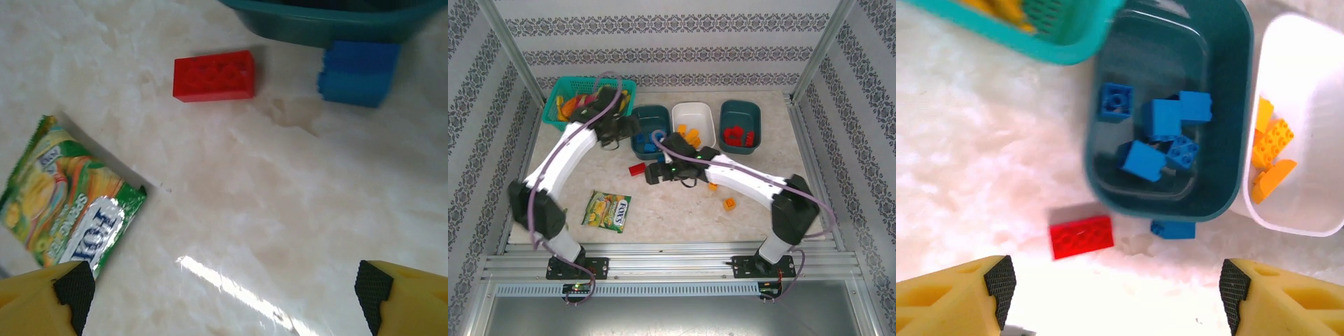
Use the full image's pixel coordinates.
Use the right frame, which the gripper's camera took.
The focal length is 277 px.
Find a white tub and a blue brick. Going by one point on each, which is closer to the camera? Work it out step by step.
White tub: pixel (1309, 91), depth ~ 38.6 cm
Blue brick: pixel (1172, 229), depth ~ 29.7 cm
Comparison: 29.7 < 38.6
Closer: blue brick
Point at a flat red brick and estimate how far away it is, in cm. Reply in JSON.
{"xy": [1081, 237], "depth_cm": 27.8}
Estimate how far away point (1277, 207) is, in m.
0.38
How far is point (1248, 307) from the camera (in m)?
0.08
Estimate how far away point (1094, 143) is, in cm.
30.2
